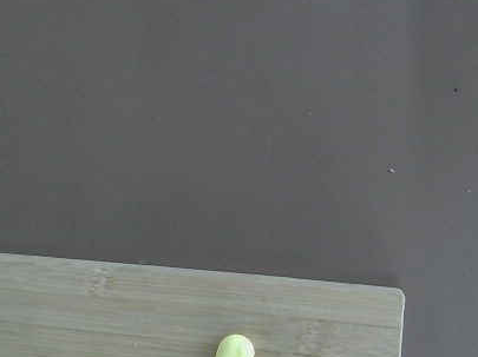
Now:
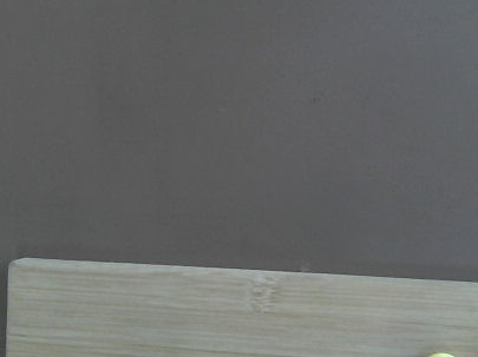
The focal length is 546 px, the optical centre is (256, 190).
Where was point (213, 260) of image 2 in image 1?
[66, 252]
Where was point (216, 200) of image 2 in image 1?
[69, 202]
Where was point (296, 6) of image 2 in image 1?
[136, 39]
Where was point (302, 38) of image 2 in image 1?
[141, 66]
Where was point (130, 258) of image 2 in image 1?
[0, 248]
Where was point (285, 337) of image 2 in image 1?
[115, 318]
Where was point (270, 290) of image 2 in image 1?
[105, 279]
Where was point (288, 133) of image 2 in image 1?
[128, 147]
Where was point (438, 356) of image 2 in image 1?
[232, 337]
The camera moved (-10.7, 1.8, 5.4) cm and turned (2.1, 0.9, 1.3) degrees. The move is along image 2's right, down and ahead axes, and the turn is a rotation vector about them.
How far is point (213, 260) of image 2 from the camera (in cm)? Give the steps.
Same point in image 1: (66, 252)
Lens distortion: small
With the camera's turn undone = (66, 252) rotated by (-2.1, -0.9, -1.3) degrees = (57, 277)
Shift in x = 57 − 213 = -156 px
Pixels from centre = 57 − 256 = -199 px
Depth = (focal length × move right − pixels from centre × move ahead) / shift = (546 × (-10.7) − (-199) × 5.4) / (-156) = (-5842.2 − (-1074.6)) / (-156) = -4767.6 / (-156) = 30.6 cm
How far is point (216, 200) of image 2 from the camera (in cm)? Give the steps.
Same point in image 1: (69, 202)
Lens distortion: small
With the camera's turn undone = (69, 202) rotated by (-2.1, -0.9, -1.3) degrees = (60, 227)
Shift in x = 60 − 216 = -156 px
Pixels from centre = 60 − 256 = -196 px
Depth = (focal length × move right − pixels from centre × move ahead) / shift = (546 × (-10.7) − (-196) × 5.4) / (-156) = (-5842.2 − (-1058.4)) / (-156) = -4783.8 / (-156) = 30.7 cm
